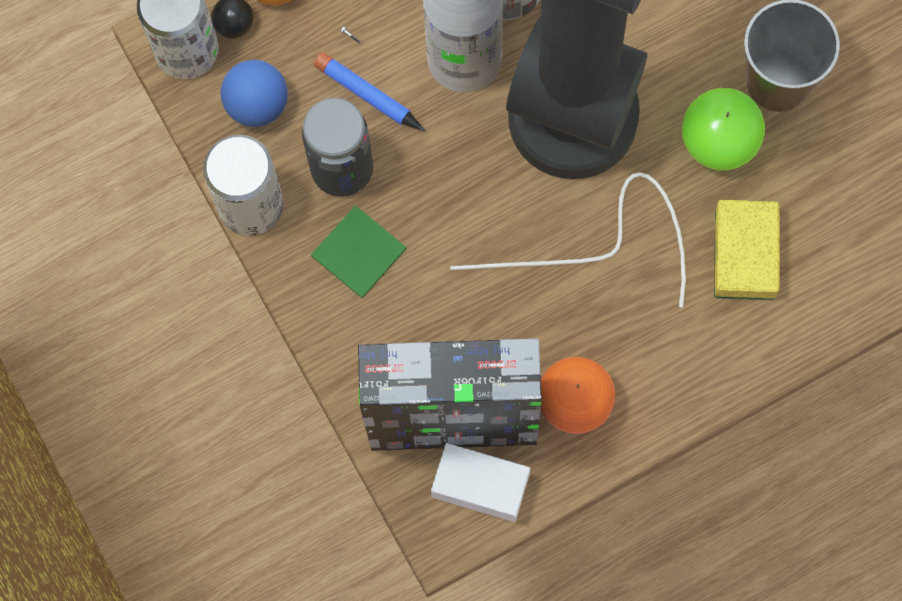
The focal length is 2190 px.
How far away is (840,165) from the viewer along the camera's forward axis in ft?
7.16

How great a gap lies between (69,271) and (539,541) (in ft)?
2.41

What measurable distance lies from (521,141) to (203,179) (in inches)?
12.67

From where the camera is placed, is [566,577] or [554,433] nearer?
[554,433]

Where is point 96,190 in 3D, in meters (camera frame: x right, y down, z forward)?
(-0.486, -0.151, 2.998)

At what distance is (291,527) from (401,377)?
991 millimetres

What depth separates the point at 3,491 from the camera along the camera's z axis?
85.62 inches

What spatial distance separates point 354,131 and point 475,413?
30.3 centimetres

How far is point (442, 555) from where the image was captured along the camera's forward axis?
2088 millimetres

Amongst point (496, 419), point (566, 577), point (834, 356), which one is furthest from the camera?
point (566, 577)

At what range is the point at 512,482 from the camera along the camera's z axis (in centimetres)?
206.8

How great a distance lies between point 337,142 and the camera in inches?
81.32

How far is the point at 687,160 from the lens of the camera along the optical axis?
218.8 centimetres

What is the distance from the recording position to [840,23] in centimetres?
222.4

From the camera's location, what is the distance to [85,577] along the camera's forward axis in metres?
2.50

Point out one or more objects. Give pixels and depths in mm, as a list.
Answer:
- sponge (746, 250): 2128 mm
- can (243, 184): 2060 mm

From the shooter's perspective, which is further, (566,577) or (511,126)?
(566,577)

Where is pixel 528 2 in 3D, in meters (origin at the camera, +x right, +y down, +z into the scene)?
(0.078, -0.300, 2.198)
